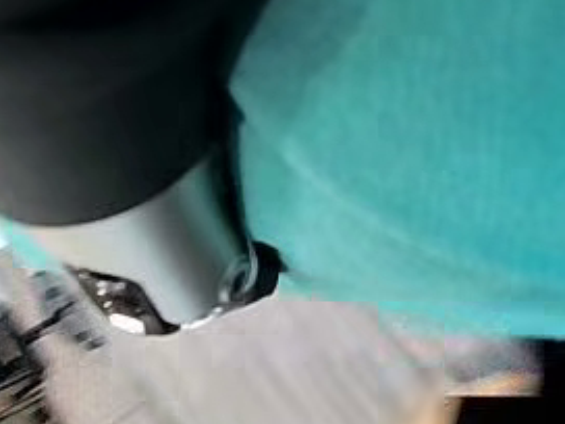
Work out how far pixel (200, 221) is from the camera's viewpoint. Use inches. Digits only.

4.3

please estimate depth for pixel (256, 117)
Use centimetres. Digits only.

9.0

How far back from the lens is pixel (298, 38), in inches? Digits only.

3.2

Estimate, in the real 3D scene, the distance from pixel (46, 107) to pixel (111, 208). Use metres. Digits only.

0.024

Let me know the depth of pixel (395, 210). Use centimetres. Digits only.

9.4

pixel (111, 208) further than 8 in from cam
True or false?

False.

